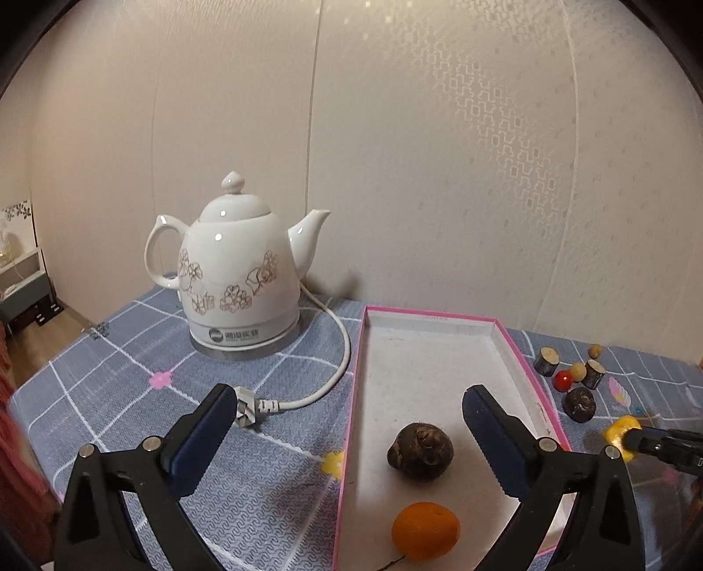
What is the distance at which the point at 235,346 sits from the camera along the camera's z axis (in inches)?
10.95

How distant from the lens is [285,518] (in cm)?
13.7

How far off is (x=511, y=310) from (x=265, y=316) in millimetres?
359

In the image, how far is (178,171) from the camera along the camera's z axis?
1.335ft

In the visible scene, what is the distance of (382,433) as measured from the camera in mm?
211

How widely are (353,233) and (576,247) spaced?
0.356m

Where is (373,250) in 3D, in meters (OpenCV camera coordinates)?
(0.035, -0.083, 0.396)

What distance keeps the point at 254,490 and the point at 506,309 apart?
16.05 inches

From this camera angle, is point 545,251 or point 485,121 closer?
point 485,121

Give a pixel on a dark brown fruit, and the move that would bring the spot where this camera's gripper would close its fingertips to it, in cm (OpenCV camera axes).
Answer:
(419, 452), offset (5.0, 7.0, 3.8)

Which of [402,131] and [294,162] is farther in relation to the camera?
[294,162]

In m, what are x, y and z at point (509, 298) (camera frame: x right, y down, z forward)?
(0.248, -0.012, 0.368)

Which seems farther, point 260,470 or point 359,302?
point 359,302

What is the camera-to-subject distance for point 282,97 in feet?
1.031

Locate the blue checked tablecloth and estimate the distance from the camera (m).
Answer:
[131,387], 0.216 m

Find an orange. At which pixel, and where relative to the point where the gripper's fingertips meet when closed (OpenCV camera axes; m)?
(425,531), offset (0.042, 0.090, -0.024)

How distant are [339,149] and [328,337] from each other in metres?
0.261

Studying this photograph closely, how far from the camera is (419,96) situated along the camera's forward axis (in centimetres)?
27.6

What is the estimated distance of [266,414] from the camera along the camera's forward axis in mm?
220

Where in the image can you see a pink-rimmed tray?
[361, 374]

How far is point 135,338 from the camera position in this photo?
28.9 centimetres
